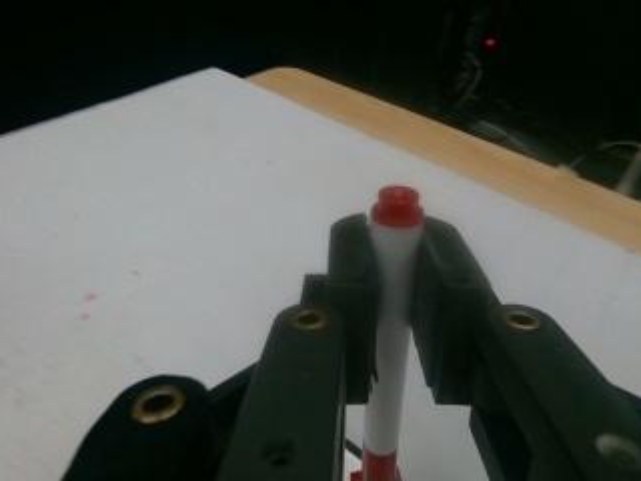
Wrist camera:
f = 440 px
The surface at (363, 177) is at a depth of 30.7 centimeters.
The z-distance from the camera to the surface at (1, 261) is 23.9 centimeters.
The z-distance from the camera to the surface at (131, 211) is 27.2 centimeters.
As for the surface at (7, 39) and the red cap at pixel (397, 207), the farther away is the surface at (7, 39).
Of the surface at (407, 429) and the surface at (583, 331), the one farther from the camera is the surface at (583, 331).
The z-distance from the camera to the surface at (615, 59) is 128.4 centimeters.
